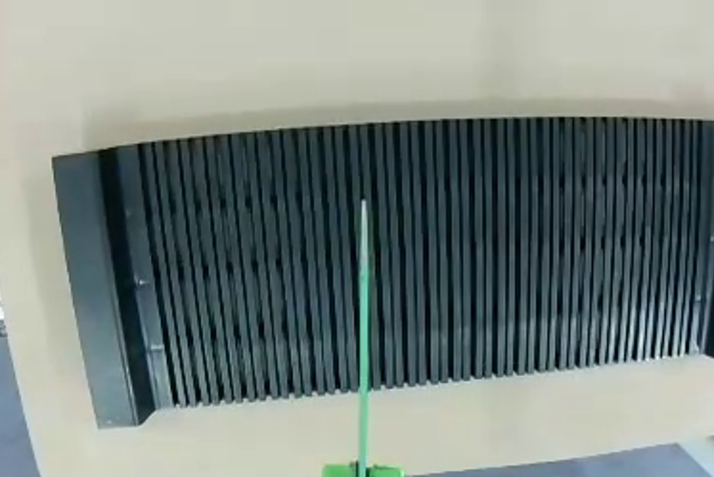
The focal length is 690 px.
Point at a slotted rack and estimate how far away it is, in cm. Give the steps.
Location: (502, 255)
Edge pixels: (407, 120), (436, 383)
Size in the image = √((436 − 407)² + (383 − 120)²) = 265 px
True size ≈ 17.7 cm
Depth = focal length × true size / size in the image = 690 × 17.7 / 265 = 46.1 cm
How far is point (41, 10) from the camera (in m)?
0.384
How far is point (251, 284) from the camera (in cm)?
43.3
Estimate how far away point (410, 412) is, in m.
0.497
